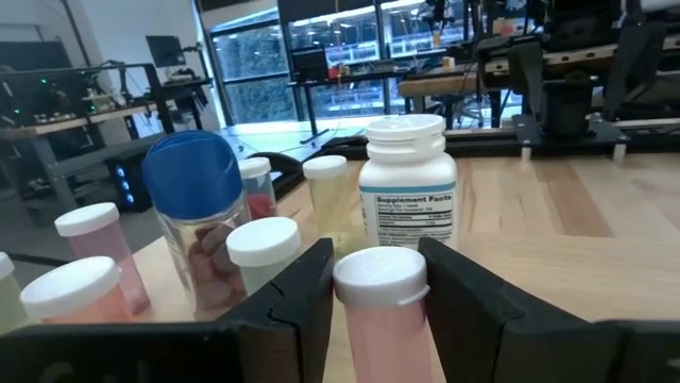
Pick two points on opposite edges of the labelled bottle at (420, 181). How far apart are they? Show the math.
Real span ~ 4.8 cm
Edges: (358, 181), (455, 181)
Span in pixels = 455 - 358 = 97 px
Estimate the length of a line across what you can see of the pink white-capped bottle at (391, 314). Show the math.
Real span ~ 2.1 cm
Edges: (346, 317), (424, 313)
Span in pixels = sqrt((424 - 346)**2 + (317 - 313)**2) = 78 px
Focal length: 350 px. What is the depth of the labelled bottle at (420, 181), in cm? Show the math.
Distance from the camera = focal length * real span / span in pixels = 350 * 4.8 / 97 = 17.3 cm
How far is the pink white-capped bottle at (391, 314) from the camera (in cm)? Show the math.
Distance from the camera = focal length * real span / span in pixels = 350 * 2.1 / 78 = 9.4 cm
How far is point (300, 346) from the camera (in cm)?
6.3
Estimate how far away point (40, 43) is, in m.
3.10
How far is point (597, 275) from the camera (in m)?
0.17
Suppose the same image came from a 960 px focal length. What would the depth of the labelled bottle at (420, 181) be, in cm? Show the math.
Distance from the camera = focal length * real span / span in pixels = 960 * 4.8 / 97 = 47.5 cm
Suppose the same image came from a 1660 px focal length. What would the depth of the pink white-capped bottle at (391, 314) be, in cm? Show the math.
Distance from the camera = focal length * real span / span in pixels = 1660 * 2.1 / 78 = 44.7 cm
